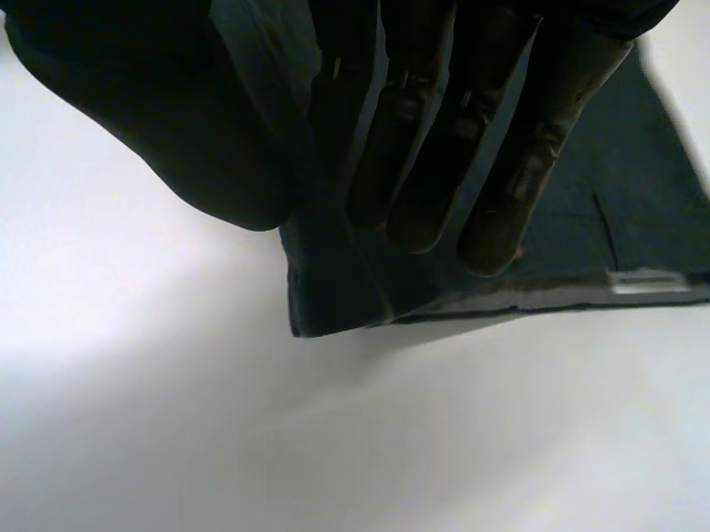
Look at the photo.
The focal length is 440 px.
Input: how far away is the spot at pixel 641,326 from the spot at pixel 444,459
In mm, please. Just the number.
Output: 183
Input: How long would a straight line from the spot at pixel 180,438 to the spot at pixel 320,433 be (mm)? Just the number.
Output: 77
Input: Quick one: depth of the spot at pixel 409,408 (mm)? Just the number.
Output: 265
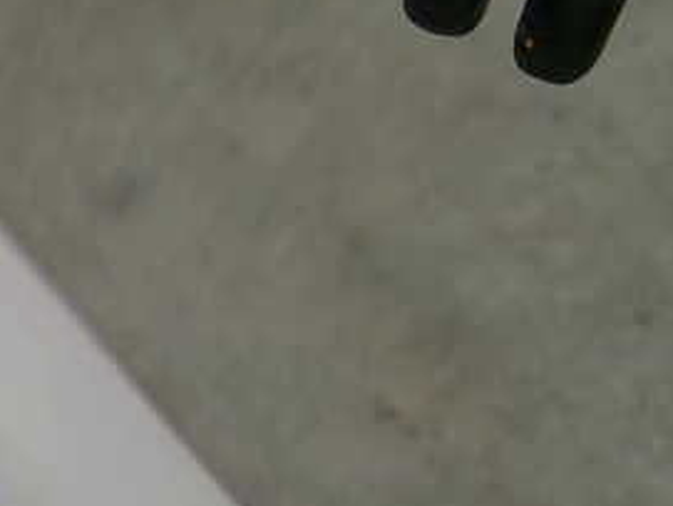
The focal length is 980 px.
Input: how far away is the spot at pixel 294,274 from the spot at pixel 50,460
In mm, please. Just the number.
Output: 187
Input: How long would a straight line from the spot at pixel 140,497 to the spot at pixel 132,197 be (mm)? Just the number.
Output: 181
Input: Quick one: depth of the spot at pixel 478,55 (mm)? Just the number.
Output: 562
